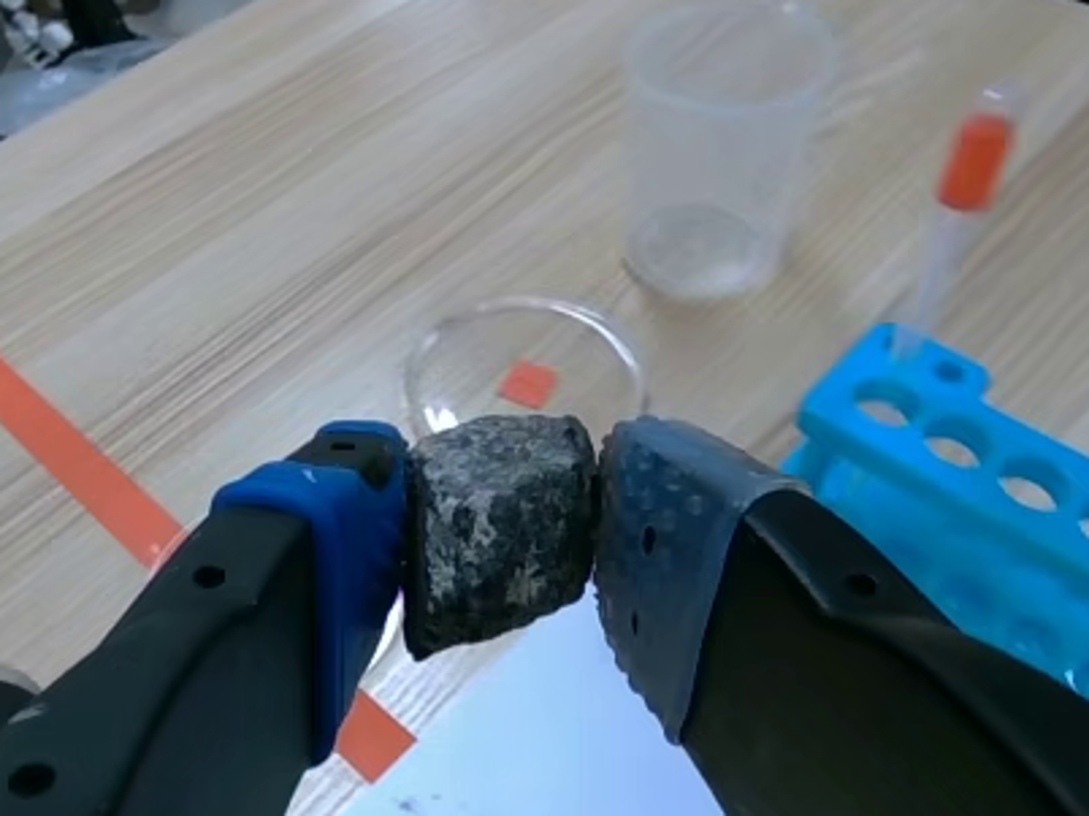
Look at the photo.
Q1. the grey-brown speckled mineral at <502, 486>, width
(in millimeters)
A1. Probably around 26 millimeters.

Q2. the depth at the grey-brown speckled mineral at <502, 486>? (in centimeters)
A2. Maybe 13.5 centimeters.

